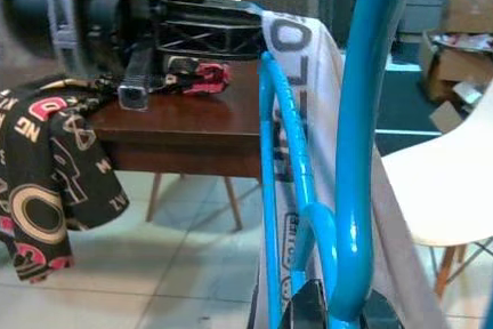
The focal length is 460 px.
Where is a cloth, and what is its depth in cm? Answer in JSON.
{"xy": [35, 176], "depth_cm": 67.2}
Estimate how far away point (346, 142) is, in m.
0.08
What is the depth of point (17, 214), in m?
0.70
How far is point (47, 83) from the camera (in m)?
0.72
